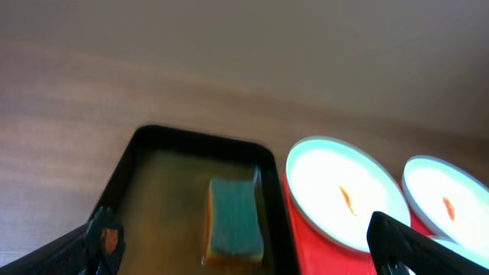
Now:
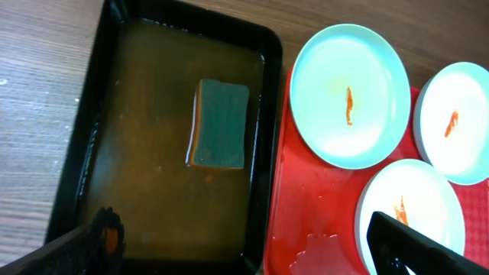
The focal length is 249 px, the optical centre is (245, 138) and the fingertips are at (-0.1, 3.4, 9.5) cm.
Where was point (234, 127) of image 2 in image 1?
[247, 214]
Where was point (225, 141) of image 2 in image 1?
[240, 226]
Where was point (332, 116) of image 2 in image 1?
[336, 208]
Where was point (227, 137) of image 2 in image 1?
[241, 223]
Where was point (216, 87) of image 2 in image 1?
[224, 183]
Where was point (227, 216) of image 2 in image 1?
out of view
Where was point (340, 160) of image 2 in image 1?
[358, 244]
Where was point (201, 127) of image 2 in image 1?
[214, 216]
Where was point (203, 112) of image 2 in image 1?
[215, 203]
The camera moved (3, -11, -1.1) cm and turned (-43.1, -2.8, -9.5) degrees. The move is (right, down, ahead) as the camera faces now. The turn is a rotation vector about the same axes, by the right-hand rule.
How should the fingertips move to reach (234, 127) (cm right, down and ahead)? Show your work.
In image 1: (247, 214)
Lens distortion: small
Corrected for the turn = (247, 214) rotated by (43.1, 2.8, 9.5) degrees = (264, 17)
Disparity in y = 17 - 127 = -110 px
Pixels from centre = 17 - 138 = -121 px
Depth = (focal length * move down - pixels from centre * move ahead) / disparity = (249 * (-11) - (-121) * (-1.1)) / (-110) = (-2739 - 133.1) / (-110) = -2872.1 / (-110) = 26.1 cm
Right of the camera = (x - centre x) * depth / focal length = (234 - 245) * 26.1 / 249 = -1.2 cm
Down from the camera = (y - centre y) * depth / focal length = (127 - 138) * 26.1 / 249 = -1.2 cm
Offset = (right, down, depth) - fingertips = (-1.2, -1.2, 26.1) - (-0.1, 3.4, 9.5) = (-1.1, -4.6, 16.6) cm
Between the fingers? no
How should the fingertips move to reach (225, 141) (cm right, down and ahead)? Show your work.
In image 1: (240, 226)
Lens distortion: small
Corrected for the turn = (240, 226) rotated by (43.1, 2.8, 9.5) degrees = (254, 29)
Disparity in y = 29 - 141 = -112 px
Pixels from centre = 29 - 138 = -109 px
Depth = (focal length * move down - pixels from centre * move ahead) / disparity = (249 * (-11) - (-109) * (-1.1)) / (-112) = (-2739 - 119.9) / (-112) = -2858.9 / (-112) = 25.5 cm
Right of the camera = (x - centre x) * depth / focal length = (225 - 245) * 25.5 / 249 = -2.0 cm
Down from the camera = (y - centre y) * depth / focal length = (141 - 138) * 25.5 / 249 = 0.3 cm
Offset = (right, down, depth) - fingertips = (-2.0, 0.3, 25.5) - (-0.1, 3.4, 9.5) = (-1.9, -3.1, 16.0) cm
Between the fingers? no
